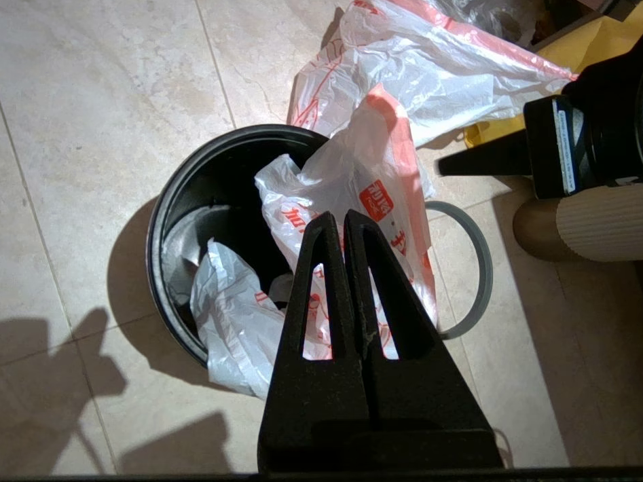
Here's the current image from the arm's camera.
proximity winner the spot at pixel column 601, row 239 vs the spot at pixel column 121, row 461: the spot at pixel column 121, row 461
the spot at pixel column 637, row 209 z distance from camera: 27 in
larger camera distance the spot at pixel column 529, row 369 or the spot at pixel column 140, row 144: the spot at pixel column 529, row 369
